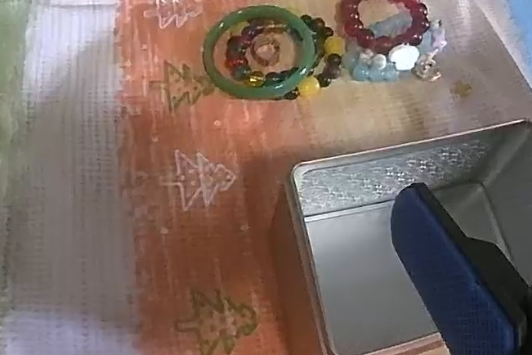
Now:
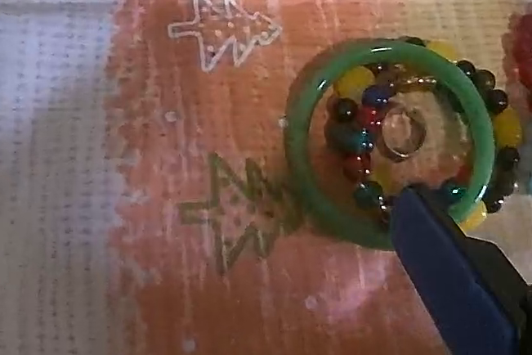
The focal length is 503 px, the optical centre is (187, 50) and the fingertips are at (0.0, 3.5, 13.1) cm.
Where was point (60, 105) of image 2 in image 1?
[90, 46]
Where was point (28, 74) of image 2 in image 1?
[74, 34]
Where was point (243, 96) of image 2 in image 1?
[181, 39]
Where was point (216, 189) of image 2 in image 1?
[167, 75]
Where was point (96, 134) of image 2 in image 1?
[108, 56]
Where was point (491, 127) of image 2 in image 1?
[315, 42]
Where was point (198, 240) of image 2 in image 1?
[159, 97]
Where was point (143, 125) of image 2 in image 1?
[131, 51]
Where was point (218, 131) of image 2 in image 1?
[168, 52]
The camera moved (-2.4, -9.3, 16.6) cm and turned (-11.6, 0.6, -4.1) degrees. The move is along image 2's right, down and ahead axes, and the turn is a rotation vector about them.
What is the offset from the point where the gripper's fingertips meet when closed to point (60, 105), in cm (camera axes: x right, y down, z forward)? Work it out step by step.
In image 1: (90, 46)
Lens distortion: small
Corrected for the turn = (90, 46) rotated by (11.6, -0.6, 4.1) degrees = (86, -65)
Disparity in y = -65 - 105 = -170 px
Pixels from centre = -65 - 50 = -115 px
Depth = (focal length * move down - pixels from centre * move ahead) / disparity = (503 * (-9.3) - (-115) * 16.6) / (-170) = (-4677.9 - (-1909)) / (-170) = -2768.9 / (-170) = 16.3 cm
Right of the camera ~ -4.3 cm
Down from the camera ~ 1.9 cm
Offset = (right, down, depth) - fingertips = (-4.3, 1.9, 16.3) - (0.0, 3.5, 13.1) = (-4.3, -1.6, 3.2) cm
Is that point where the fingertips would close? no
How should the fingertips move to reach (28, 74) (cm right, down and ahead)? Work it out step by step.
In image 1: (74, 34)
Lens distortion: small
Corrected for the turn = (74, 34) rotated by (11.6, -0.6, 4.1) degrees = (70, -79)
Disparity in y = -79 - 74 = -153 px
Pixels from centre = -79 - 50 = -129 px
Depth = (focal length * move down - pixels from centre * move ahead) / disparity = (503 * (-9.3) - (-129) * 16.6) / (-153) = (-4677.9 - (-2141.4)) / (-153) = -2536.5 / (-153) = 16.6 cm
Right of the camera ~ -5.5 cm
Down from the camera ~ 0.8 cm
Offset = (right, down, depth) - fingertips = (-5.5, 0.8, 16.6) - (0.0, 3.5, 13.1) = (-5.5, -2.7, 3.5) cm
Is that point where the fingertips would close? no
